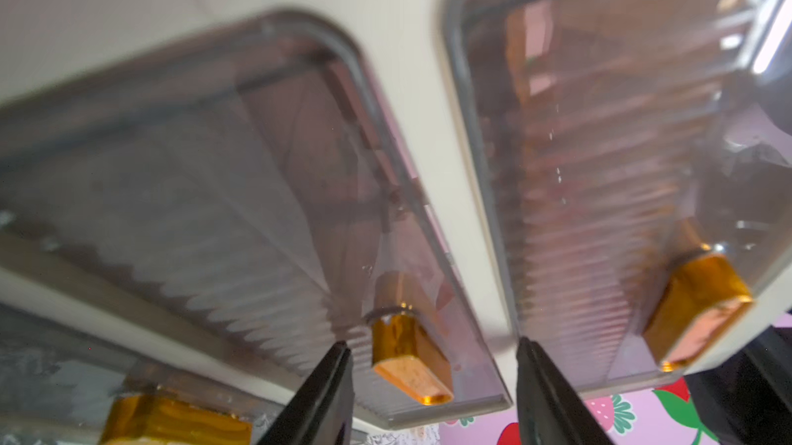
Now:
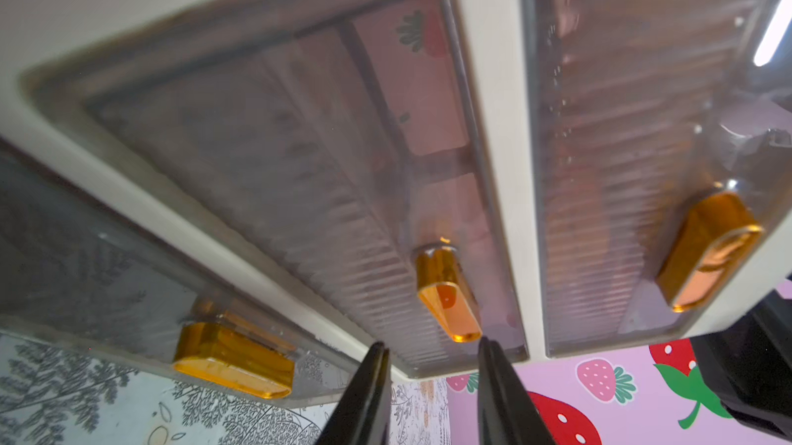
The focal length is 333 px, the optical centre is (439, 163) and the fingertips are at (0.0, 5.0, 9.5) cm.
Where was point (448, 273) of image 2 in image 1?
[407, 340]
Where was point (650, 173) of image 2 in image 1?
[628, 235]
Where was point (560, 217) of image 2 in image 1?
[533, 280]
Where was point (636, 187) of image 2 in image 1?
[614, 247]
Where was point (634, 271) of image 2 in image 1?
[619, 328]
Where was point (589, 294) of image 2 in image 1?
[573, 349]
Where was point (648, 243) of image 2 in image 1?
[632, 302]
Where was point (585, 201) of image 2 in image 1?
[559, 263]
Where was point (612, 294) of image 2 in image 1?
[597, 348]
